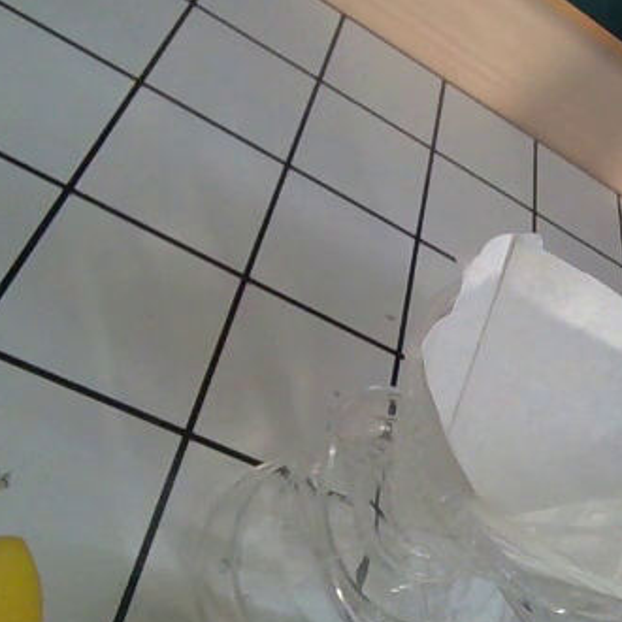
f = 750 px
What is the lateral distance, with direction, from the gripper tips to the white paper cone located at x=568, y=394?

right: 0.053 metres

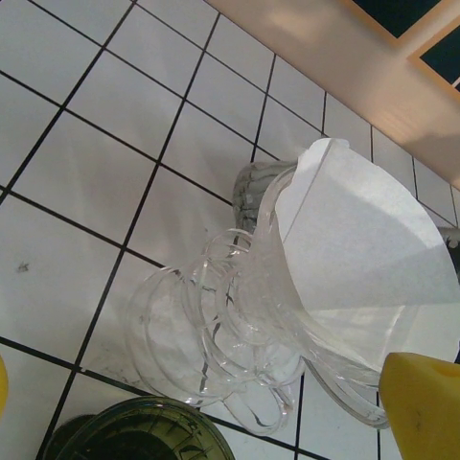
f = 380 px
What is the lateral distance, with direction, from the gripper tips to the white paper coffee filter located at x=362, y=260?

right: 0.088 metres

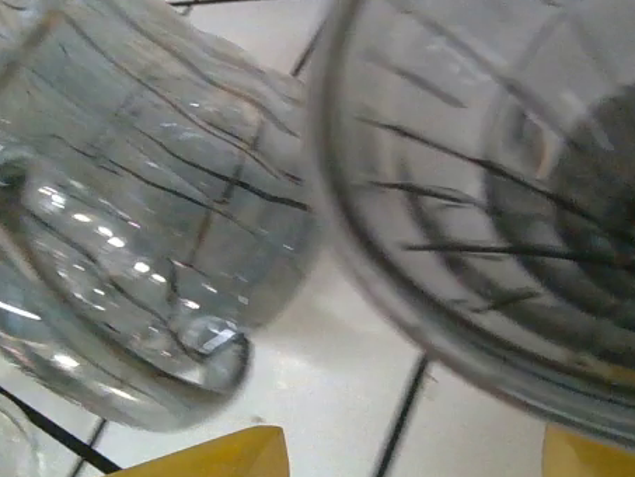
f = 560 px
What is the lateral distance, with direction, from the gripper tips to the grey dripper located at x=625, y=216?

right: 0.052 metres

